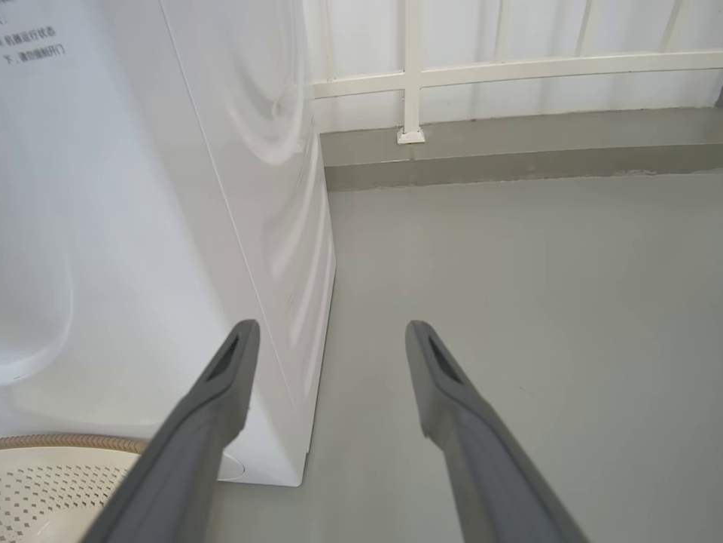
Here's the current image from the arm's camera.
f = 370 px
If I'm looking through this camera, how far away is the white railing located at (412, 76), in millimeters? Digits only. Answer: 825
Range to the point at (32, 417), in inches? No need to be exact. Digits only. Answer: 13
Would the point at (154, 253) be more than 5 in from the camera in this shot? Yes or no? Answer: yes
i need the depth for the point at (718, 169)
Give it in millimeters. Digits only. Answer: 854
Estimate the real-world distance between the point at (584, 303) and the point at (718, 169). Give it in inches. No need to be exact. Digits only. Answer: 23
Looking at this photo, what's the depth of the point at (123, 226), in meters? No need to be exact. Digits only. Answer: 0.17
